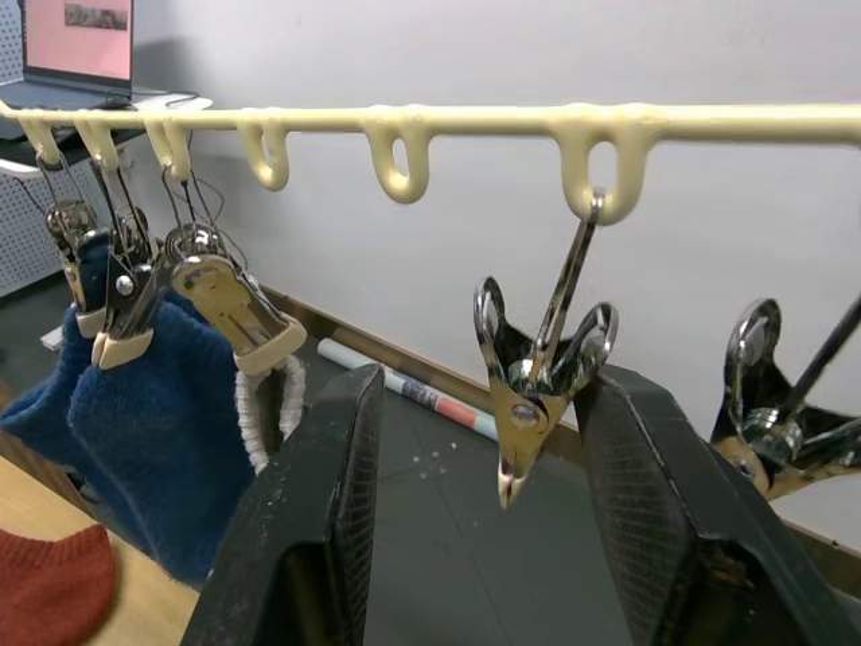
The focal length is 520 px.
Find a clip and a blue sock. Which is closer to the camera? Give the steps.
Clip: at (536, 376), depth ≈ 9.5 cm
Blue sock: at (154, 416), depth ≈ 18.8 cm
Depths: 9.5 < 18.8
Answer: clip
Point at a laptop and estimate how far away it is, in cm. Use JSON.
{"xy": [76, 43], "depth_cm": 100.1}
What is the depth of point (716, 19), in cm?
60.9
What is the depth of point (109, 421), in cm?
18.4
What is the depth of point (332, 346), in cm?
119.4
